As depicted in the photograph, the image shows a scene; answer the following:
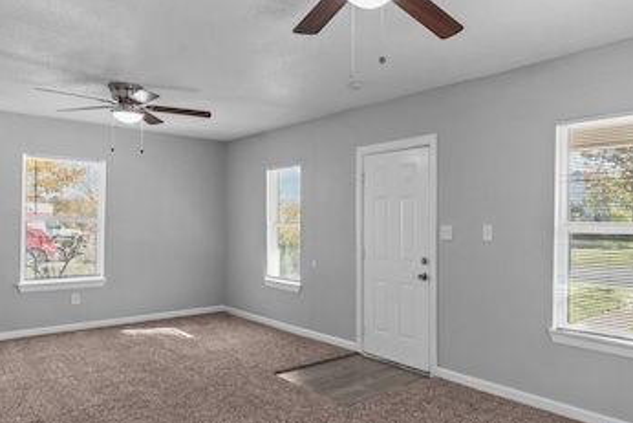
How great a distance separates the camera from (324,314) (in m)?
5.62

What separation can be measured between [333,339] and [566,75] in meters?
3.56

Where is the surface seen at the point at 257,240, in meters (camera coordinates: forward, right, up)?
(6.92, -0.73, -0.40)

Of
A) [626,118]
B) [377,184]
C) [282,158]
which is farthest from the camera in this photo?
[282,158]

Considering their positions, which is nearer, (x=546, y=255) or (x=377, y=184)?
(x=546, y=255)

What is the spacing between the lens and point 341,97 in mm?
4771

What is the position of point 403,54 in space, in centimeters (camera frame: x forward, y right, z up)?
(345, 62, 108)

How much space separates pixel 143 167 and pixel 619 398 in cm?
605

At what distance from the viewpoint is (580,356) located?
308 centimetres

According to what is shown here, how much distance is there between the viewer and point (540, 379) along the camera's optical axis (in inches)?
131

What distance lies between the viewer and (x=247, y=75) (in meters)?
4.21

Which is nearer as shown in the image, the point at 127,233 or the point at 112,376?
the point at 112,376

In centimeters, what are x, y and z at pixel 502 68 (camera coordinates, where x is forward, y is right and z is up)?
(361, 140, 107)

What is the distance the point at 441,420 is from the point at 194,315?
184 inches

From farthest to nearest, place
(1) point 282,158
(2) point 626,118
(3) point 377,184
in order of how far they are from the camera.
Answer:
(1) point 282,158 > (3) point 377,184 > (2) point 626,118

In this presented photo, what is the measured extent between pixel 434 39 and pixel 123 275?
17.1ft

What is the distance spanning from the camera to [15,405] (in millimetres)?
4022

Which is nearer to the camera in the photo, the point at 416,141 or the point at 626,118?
the point at 626,118

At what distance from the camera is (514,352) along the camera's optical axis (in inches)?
139

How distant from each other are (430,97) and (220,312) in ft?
15.1

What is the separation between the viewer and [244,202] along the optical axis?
23.6ft

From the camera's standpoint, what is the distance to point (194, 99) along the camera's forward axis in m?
5.15

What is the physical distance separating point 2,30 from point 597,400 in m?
4.41
